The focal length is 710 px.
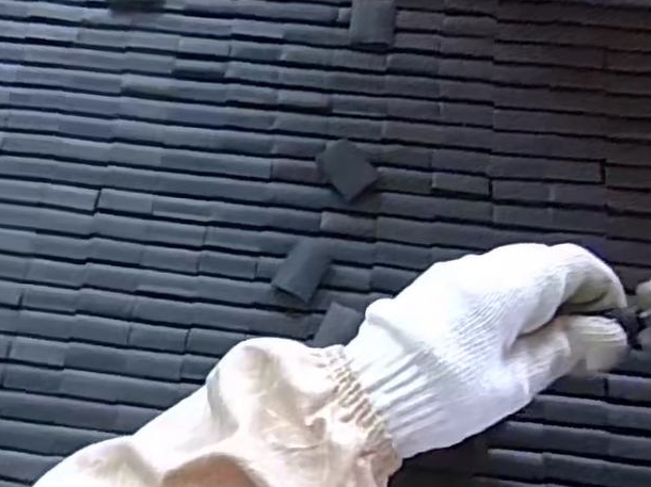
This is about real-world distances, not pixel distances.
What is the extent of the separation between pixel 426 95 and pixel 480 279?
16.5 centimetres

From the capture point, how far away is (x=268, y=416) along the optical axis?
292 millimetres

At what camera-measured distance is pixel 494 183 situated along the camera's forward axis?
1.358 feet

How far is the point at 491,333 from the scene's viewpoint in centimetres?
28.9

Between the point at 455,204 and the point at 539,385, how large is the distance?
0.443ft

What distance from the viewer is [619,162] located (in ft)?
1.37

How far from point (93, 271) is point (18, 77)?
0.442 ft

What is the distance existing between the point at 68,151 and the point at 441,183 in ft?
0.70

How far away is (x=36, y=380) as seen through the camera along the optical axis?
1.193 ft

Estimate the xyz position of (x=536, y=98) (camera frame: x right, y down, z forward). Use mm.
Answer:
(122, -83, 436)

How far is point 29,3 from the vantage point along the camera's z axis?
0.45 m

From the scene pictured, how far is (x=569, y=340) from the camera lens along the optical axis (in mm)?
307

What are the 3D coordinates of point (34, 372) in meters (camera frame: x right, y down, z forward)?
(-0.156, 0.069, 0.365)

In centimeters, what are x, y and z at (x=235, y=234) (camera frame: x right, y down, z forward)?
(-5.1, -0.4, 39.8)

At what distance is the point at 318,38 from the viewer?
44.6 cm

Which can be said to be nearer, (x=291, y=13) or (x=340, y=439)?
(x=340, y=439)

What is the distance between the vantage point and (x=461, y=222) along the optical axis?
16.03 inches

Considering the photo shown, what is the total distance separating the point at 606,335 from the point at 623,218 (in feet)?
0.39

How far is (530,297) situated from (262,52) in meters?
0.23
